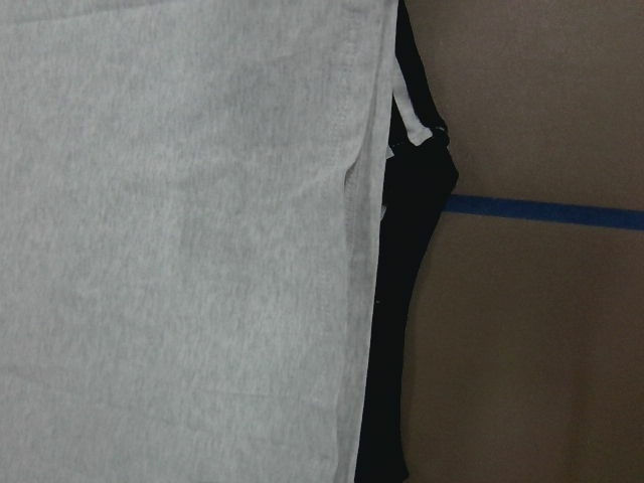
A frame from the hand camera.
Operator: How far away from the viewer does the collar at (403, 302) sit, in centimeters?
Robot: 25.2 cm from the camera.
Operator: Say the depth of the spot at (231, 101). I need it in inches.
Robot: About 10.7 in.
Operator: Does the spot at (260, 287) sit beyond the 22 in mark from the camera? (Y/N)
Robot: N.
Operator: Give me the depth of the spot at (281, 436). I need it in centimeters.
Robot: Close to 25.4 cm.
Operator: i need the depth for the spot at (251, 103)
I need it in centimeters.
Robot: Depth: 26.9 cm.
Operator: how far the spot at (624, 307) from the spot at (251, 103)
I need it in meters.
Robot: Around 0.227 m, point to point.
